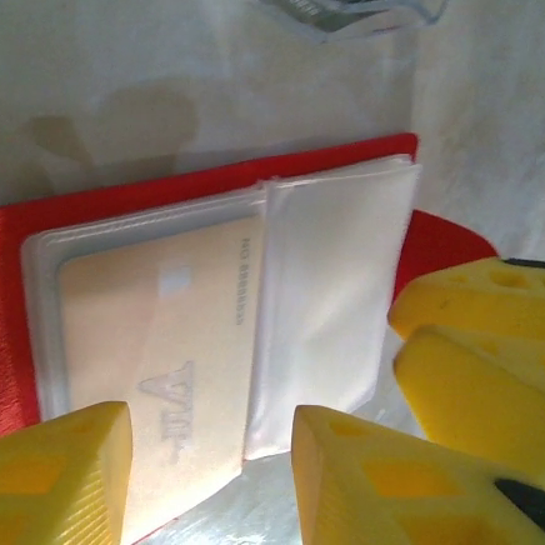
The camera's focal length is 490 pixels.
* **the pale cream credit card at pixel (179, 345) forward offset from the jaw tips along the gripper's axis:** 2.8 cm.
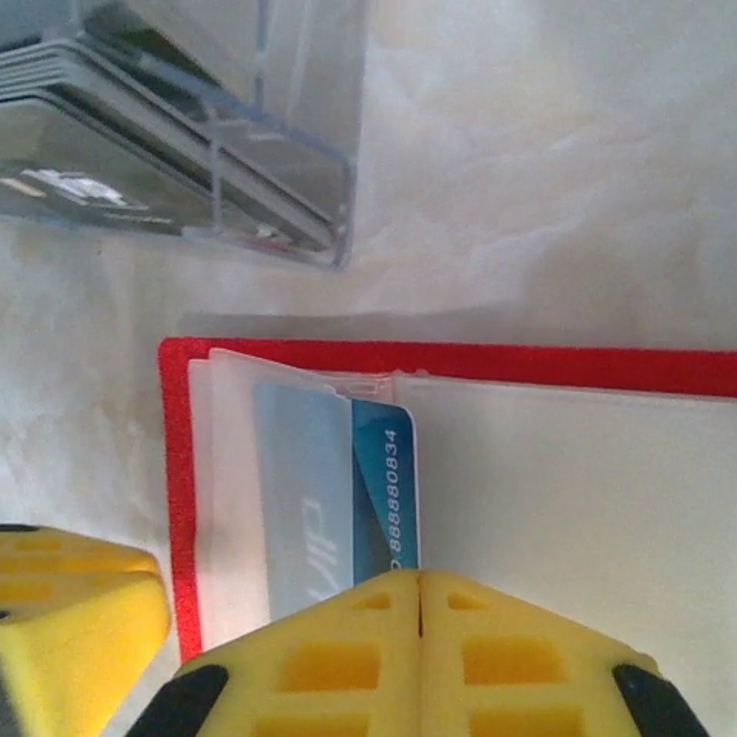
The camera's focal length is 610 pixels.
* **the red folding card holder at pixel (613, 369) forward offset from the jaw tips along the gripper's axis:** 1.3 cm.
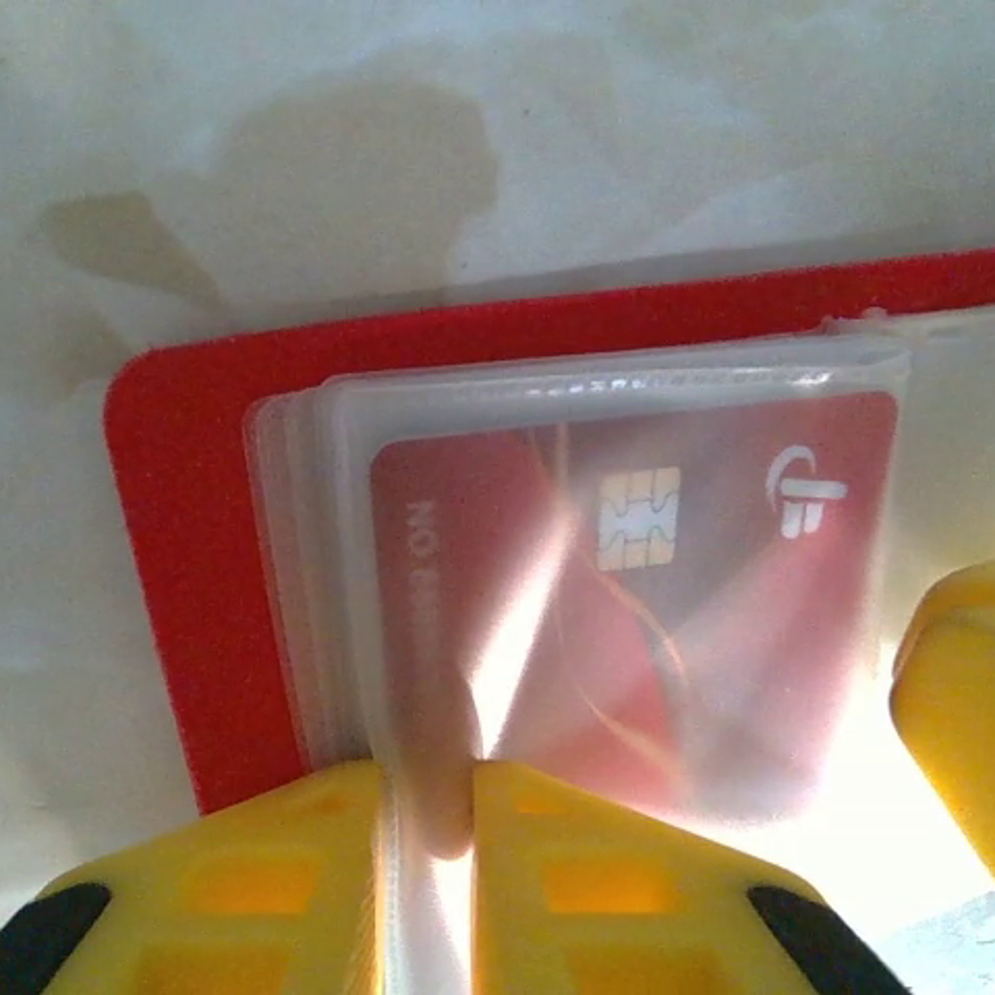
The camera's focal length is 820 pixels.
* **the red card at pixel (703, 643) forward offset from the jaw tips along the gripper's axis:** 0.7 cm.
